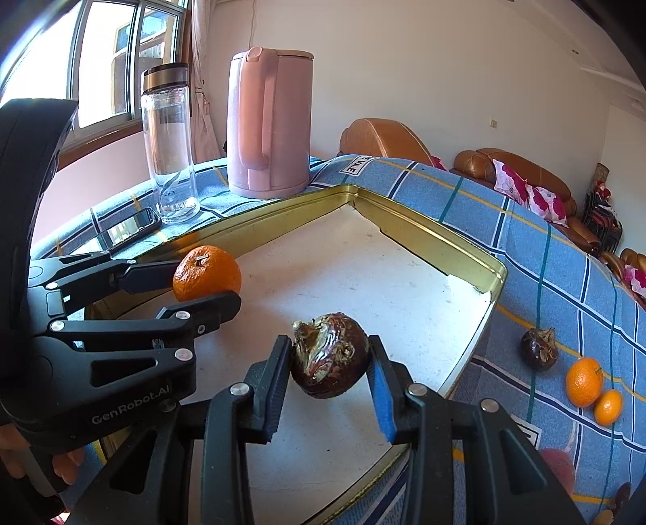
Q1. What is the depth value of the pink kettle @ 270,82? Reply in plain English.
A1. The pink kettle @ 270,82 has a depth from the camera of 21.9 centimeters.

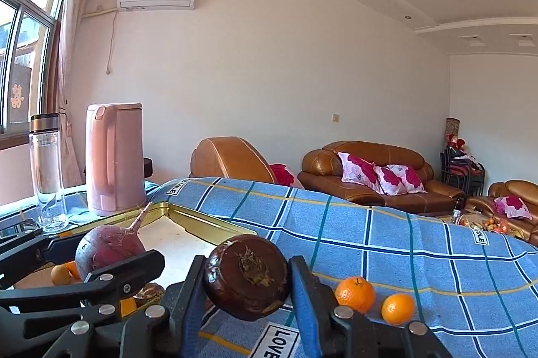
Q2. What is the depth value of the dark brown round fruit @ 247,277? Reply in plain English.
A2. The dark brown round fruit @ 247,277 has a depth from the camera of 10.2 centimeters.

